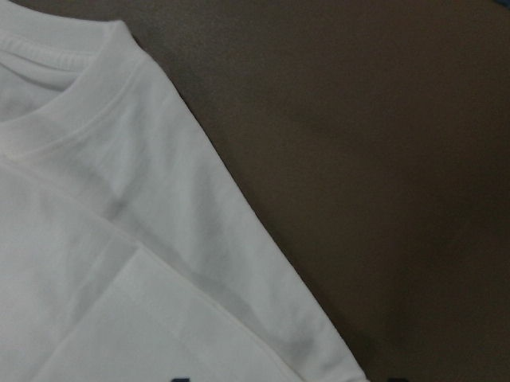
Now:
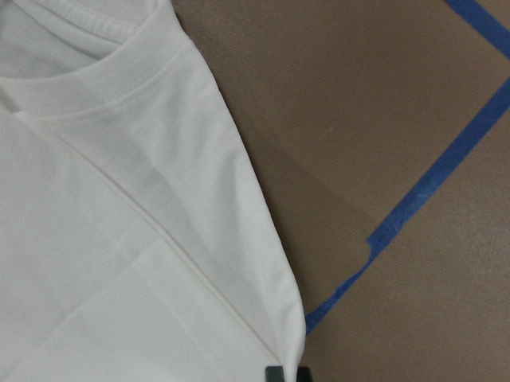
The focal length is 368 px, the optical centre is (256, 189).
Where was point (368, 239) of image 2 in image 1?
out of view
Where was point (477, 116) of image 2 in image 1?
out of view
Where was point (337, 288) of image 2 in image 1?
out of view
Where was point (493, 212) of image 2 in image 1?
out of view
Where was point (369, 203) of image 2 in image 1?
out of view
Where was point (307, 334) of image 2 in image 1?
out of view
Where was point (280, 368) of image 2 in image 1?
out of view
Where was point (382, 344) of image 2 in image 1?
out of view
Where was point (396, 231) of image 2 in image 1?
out of view
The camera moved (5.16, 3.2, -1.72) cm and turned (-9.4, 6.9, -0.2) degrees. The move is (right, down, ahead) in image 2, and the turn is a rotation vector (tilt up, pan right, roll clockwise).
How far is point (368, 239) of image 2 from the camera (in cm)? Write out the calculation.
In image 1: out of view, so can't triangulate
Depth by eye ~ 18.9 cm
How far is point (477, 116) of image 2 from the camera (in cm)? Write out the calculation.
In image 1: out of view, so can't triangulate
Depth by eye ~ 18.3 cm
